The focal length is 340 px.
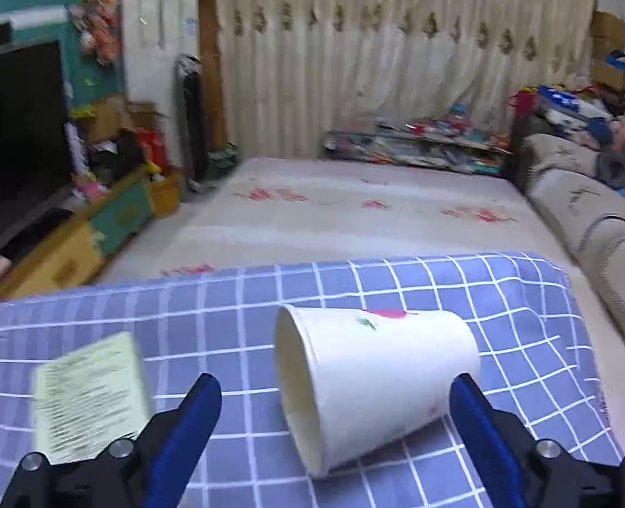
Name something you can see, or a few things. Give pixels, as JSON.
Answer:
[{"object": "paper cup", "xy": [372, 376]}]

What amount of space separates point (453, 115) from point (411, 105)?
0.314 meters

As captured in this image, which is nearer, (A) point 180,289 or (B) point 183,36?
(A) point 180,289

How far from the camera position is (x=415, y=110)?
233.3cm

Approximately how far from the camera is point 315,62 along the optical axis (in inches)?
87.57

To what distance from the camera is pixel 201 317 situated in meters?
0.207

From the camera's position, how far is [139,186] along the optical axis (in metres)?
1.704

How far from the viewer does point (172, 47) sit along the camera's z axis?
1.810 metres

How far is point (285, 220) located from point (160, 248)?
0.680 metres

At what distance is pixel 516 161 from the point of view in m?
1.894

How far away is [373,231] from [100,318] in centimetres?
128.1

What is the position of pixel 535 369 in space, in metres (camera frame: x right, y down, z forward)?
(0.142, 0.071, 0.176)

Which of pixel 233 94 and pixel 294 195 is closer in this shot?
pixel 294 195

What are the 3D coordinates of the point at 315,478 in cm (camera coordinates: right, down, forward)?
(0.0, 10.3, 13.5)

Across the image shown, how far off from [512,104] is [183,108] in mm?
2250

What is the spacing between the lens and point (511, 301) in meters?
0.215

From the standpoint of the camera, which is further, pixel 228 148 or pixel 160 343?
pixel 228 148

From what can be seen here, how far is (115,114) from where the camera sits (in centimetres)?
155.2
